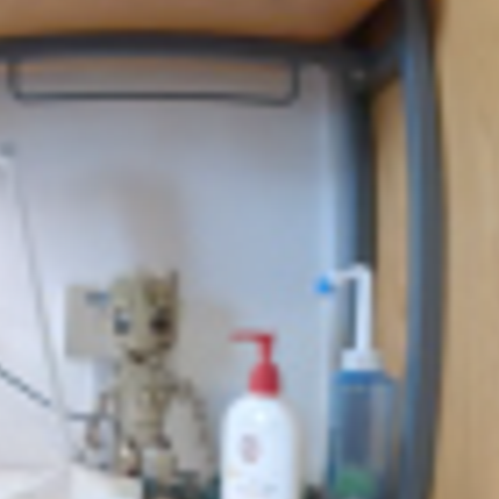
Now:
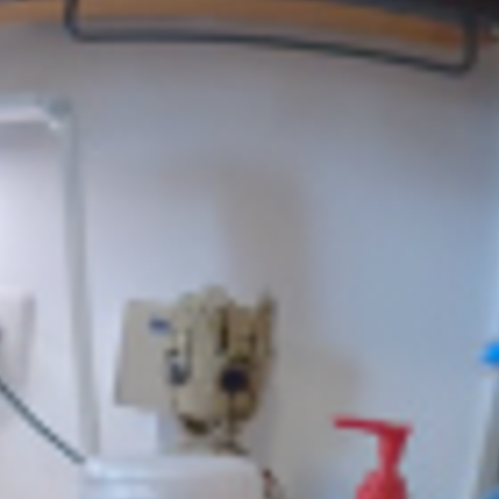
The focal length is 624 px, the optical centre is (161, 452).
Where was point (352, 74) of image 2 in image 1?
[209, 102]
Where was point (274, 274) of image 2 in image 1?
[170, 251]
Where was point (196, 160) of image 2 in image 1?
[100, 177]
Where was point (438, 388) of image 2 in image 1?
[291, 318]
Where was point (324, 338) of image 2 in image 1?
[205, 294]
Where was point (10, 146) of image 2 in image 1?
out of view
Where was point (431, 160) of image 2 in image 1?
[270, 158]
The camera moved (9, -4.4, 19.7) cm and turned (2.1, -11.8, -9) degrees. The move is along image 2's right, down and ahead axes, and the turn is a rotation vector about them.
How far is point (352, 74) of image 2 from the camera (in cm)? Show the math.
Match in image 1: (209, 102)
Lens distortion: too large to triangulate
Depth by eye ~ 45.0 cm
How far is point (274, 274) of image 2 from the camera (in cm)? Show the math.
Match in image 1: (170, 251)
Lens distortion: too large to triangulate
Depth by eye ~ 50.2 cm
